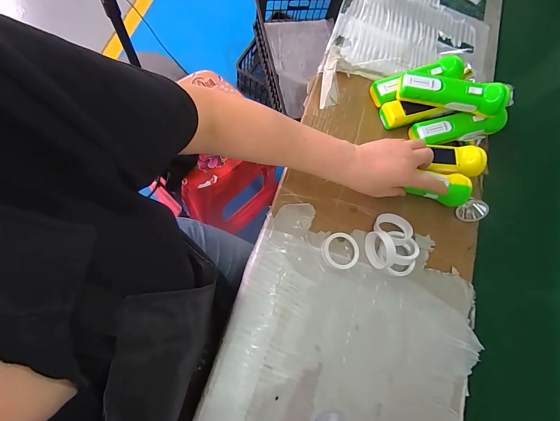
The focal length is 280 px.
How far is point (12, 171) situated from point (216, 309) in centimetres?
40.0

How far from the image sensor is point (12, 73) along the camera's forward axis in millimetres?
132

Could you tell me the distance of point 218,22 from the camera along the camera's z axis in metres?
1.46

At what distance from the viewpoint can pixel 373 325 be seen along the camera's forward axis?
400 millimetres

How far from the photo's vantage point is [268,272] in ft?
1.30

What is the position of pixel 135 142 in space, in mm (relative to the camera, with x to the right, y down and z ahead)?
(-99, -47, 193)

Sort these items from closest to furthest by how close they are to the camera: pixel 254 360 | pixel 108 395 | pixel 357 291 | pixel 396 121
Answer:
pixel 108 395 → pixel 254 360 → pixel 357 291 → pixel 396 121

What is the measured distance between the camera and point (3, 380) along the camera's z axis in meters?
0.14

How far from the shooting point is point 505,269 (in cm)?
50.9

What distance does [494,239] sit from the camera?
54.0cm

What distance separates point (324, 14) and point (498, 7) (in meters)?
0.81

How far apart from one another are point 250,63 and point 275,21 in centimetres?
20.2

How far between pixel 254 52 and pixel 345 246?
3.707ft

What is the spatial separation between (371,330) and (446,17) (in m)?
0.58

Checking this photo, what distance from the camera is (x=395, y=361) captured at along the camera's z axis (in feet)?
1.27

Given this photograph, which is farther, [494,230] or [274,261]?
[494,230]

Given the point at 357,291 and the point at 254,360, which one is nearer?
the point at 254,360

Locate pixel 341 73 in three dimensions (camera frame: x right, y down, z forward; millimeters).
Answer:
(107, -238, 489)

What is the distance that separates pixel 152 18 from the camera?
1406 millimetres

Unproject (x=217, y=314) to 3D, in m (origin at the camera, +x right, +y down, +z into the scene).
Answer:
(-0.108, 0.180, 0.490)

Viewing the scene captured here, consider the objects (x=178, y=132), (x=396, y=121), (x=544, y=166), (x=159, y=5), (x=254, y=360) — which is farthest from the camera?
(x=159, y=5)

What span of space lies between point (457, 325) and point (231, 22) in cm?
163.4
